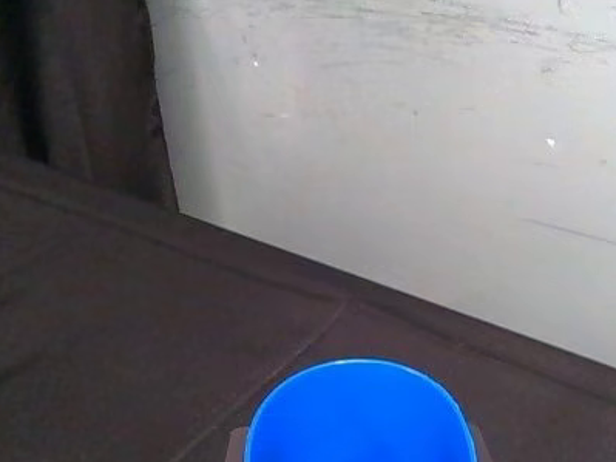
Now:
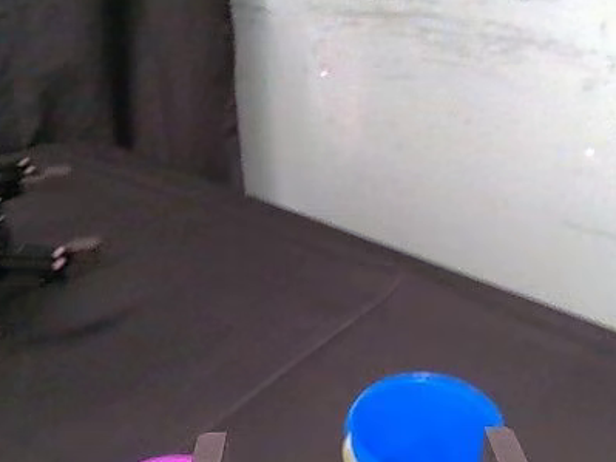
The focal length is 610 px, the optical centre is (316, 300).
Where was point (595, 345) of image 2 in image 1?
[572, 381]
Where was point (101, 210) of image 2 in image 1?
out of view
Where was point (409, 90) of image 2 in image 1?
[350, 79]
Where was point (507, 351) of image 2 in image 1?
[469, 396]
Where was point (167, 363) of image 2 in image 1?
[53, 441]
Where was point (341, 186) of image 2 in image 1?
[284, 187]
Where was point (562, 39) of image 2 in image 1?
[515, 15]
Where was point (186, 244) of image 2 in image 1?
[91, 276]
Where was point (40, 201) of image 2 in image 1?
out of view
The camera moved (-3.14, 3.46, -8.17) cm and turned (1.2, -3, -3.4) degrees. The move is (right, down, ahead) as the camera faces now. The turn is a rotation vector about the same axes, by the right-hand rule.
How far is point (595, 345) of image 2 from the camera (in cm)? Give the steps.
Same point in image 1: (572, 381)
Lens distortion: small
Corrected for the turn = (572, 381) rotated by (-1.2, 3, 3.4) degrees = (606, 413)
Parallax in y = 413 − 345 = 68 px
Pixels from centre = 413 − 300 = 113 px
Depth = (focal length × move down − pixels from centre × move ahead) / parallax = (610 × 3.46 − 113 × (-8.17)) / 68 = (2110.6 − (-923.21)) / 68 = 3033.81 / 68 = 44.6 cm
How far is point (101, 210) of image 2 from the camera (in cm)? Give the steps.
Same point in image 1: out of view, so can't triangulate
Depth ≈ 65.6 cm
